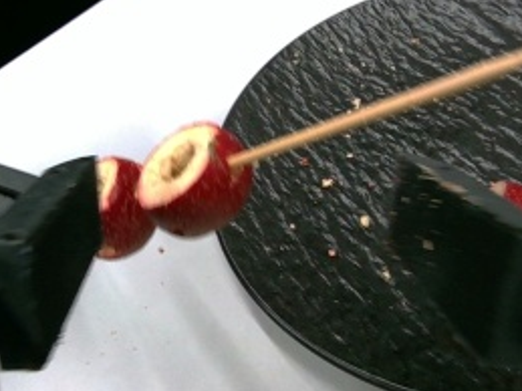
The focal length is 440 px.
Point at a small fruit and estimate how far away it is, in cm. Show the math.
Pixel: (194, 190)
Endpoints: (155, 222), (236, 140)
Span in the image = sqrt((236 - 155)**2 + (222 - 140)**2) = 115 px
Physical span ~ 3.1 cm
Depth = focal length * physical span / span in the image = 440 * 3.1 / 115 = 11.9 cm
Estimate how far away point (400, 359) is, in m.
0.129
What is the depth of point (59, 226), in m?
0.076
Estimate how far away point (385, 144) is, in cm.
19.4
